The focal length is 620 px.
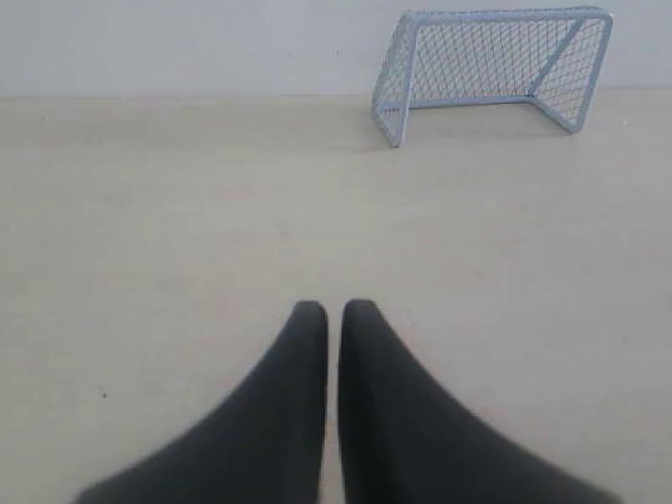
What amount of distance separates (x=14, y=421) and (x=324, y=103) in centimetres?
46.1

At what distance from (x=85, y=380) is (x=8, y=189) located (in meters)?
0.236

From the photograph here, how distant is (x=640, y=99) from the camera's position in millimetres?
730

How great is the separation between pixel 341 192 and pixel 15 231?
0.835 ft

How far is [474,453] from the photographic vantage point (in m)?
0.070

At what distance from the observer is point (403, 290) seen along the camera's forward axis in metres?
0.425

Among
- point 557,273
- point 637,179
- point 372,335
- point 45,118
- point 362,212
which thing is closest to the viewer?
point 372,335

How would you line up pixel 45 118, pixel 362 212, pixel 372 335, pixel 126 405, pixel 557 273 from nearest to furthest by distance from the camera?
pixel 372 335 → pixel 126 405 → pixel 557 273 → pixel 362 212 → pixel 45 118

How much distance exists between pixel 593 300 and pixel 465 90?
0.338 meters

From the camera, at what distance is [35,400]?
0.347 m

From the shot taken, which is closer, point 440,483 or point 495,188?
point 440,483

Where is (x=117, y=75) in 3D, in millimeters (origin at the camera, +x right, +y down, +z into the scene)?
(-236, -191, 660)

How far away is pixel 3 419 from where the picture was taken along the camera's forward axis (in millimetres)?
337

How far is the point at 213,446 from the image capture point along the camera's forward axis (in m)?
0.067

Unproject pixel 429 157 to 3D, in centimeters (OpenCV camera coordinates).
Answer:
(8.9, -9.0, 58.4)

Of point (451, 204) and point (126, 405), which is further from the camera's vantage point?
point (451, 204)

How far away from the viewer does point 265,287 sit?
1.396ft

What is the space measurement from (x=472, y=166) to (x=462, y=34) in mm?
163

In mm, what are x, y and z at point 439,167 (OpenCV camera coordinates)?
(96, -79, 568)

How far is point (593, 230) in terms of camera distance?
49.1cm

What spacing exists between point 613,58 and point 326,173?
0.418 m

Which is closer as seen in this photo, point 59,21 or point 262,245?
point 262,245

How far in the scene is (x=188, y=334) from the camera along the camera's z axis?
38.9 cm
